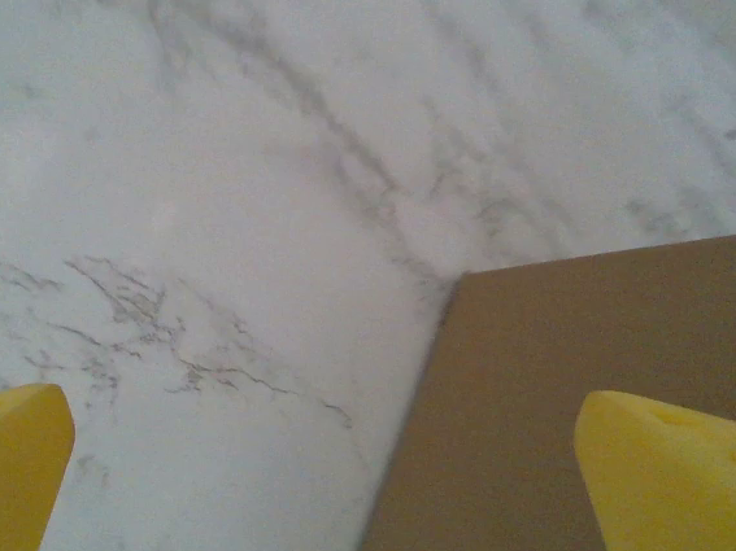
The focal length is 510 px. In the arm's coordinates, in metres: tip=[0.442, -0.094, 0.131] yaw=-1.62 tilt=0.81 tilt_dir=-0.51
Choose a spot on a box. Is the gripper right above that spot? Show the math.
Box: pixel (483, 492)
Going straight down, the gripper lands at: (200, 381)
Offset right in the picture ~ 0.082 m
Offset up in the picture ~ -0.034 m
Picture right, in the arm's axes = (cos(yaw), sin(yaw)) = (cos(-1.62), sin(-1.62)) = (-0.049, -0.999)
Picture up, in the arm's axes = (-sin(yaw), cos(yaw)) = (0.999, -0.049)
Move = offset right * picture right + offset up * picture up = 0.082 * (-0.049, -0.999) + (-0.034) * (0.999, -0.049) = (-0.038, -0.080) m
Target = tip + move = (0.442, -0.094) + (-0.038, -0.080) = (0.404, -0.174) m
Distance to move = sqrt((-0.038)**2 + (-0.080)**2) = 0.089 m
Lined up (within 0.02 m)? 0.089 >= 0.02, so no
